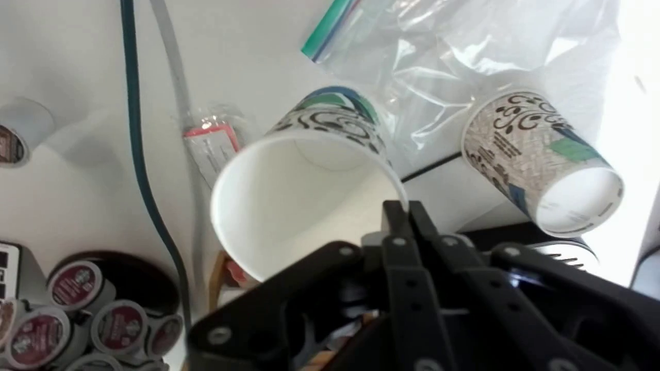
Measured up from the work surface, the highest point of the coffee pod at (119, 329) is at 9.6 centimeters.
